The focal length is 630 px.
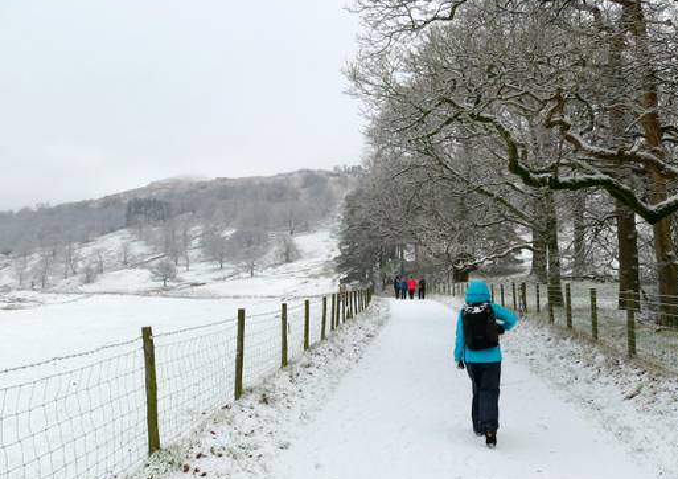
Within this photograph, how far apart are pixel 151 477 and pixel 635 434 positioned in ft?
16.6

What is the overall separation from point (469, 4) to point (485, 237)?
45.2ft

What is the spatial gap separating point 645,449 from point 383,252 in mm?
54623

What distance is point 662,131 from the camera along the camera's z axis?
42.1 feet

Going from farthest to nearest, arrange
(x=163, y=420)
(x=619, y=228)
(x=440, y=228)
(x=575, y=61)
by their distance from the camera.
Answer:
(x=440, y=228) → (x=619, y=228) → (x=575, y=61) → (x=163, y=420)

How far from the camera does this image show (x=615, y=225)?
19.5 meters

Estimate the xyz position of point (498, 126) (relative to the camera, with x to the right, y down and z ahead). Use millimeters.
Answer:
(3306, -2328, 12577)

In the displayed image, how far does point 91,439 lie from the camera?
956 centimetres

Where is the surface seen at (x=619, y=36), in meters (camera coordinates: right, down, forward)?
(5.09, -3.68, 10.80)

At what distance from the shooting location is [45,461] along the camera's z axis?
8.79 m

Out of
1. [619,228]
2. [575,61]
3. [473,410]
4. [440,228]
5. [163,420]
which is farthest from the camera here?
[440,228]

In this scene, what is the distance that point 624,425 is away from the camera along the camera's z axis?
23.8 ft

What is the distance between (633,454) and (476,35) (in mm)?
11373

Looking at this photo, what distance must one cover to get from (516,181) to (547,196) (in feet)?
4.43

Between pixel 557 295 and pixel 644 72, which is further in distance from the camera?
pixel 557 295

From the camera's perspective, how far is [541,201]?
64.0 ft

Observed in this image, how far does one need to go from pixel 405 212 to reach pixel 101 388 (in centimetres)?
2064

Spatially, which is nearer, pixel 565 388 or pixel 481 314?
pixel 481 314

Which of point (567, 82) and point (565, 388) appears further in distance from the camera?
point (567, 82)

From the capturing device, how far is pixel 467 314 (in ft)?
24.0

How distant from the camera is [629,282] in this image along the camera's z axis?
1635cm

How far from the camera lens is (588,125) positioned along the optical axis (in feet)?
44.2

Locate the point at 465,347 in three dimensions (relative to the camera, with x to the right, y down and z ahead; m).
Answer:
(1.49, 1.25, 7.25)
